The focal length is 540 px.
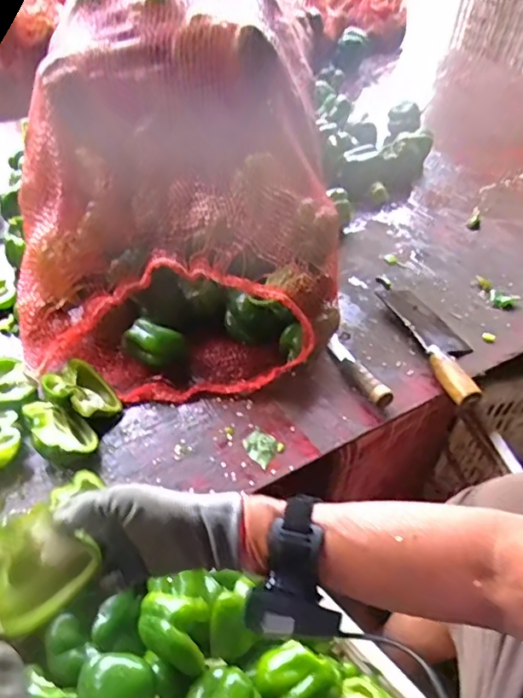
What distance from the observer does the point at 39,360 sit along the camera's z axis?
66.4 cm

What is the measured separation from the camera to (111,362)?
2.450ft

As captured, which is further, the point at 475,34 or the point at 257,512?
the point at 475,34

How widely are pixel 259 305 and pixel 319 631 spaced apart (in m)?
0.458

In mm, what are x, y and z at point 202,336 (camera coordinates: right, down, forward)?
(-89, -14, 808)

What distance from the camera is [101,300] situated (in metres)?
0.706

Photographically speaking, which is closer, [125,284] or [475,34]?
[125,284]

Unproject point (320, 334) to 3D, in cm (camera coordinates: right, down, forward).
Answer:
(7.2, -1.4, 72.1)

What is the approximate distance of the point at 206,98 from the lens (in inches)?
30.59

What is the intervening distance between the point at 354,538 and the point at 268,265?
0.416 meters

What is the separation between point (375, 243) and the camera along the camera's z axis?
101.9 centimetres

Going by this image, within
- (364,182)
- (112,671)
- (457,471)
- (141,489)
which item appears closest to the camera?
(141,489)

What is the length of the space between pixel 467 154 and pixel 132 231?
1.231m

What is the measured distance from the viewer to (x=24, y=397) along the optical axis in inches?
25.68

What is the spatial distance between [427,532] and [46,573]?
266mm

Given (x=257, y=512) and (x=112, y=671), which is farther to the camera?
(x=112, y=671)

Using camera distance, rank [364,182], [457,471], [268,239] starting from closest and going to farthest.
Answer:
[268,239] < [457,471] < [364,182]

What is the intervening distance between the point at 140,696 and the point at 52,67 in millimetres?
740

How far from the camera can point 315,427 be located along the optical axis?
673 millimetres

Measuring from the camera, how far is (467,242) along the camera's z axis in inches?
40.47

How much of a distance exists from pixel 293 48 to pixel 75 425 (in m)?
0.652

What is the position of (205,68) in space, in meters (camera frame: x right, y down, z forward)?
(-0.079, -0.352, 0.777)

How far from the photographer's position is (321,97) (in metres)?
1.412
